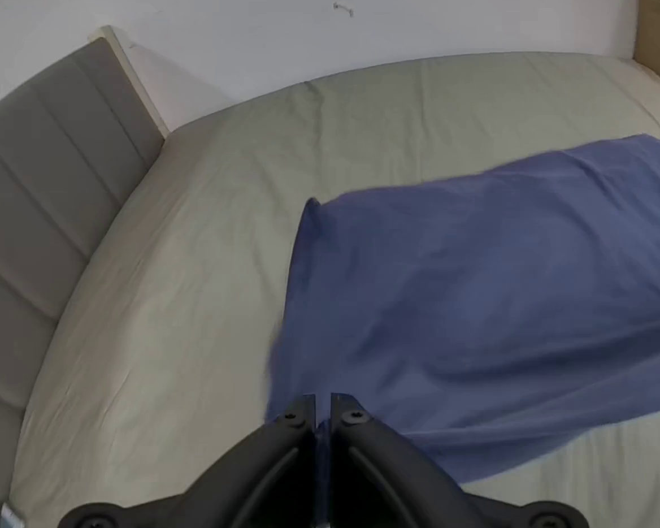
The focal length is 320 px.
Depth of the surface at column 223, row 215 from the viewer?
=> 18 in
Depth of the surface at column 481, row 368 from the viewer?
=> 9 in
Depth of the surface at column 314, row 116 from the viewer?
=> 23 in
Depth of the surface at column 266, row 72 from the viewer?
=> 29 in
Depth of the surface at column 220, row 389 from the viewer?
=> 11 in
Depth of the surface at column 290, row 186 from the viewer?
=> 18 in
